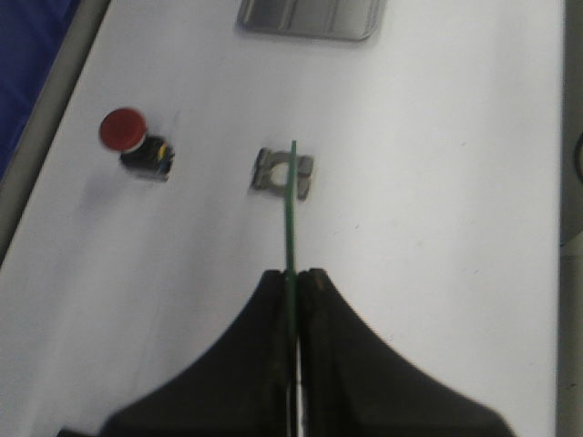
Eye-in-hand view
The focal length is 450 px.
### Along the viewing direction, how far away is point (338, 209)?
402 mm

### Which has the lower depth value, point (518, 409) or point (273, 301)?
point (273, 301)

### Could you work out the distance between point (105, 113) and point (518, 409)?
454 mm

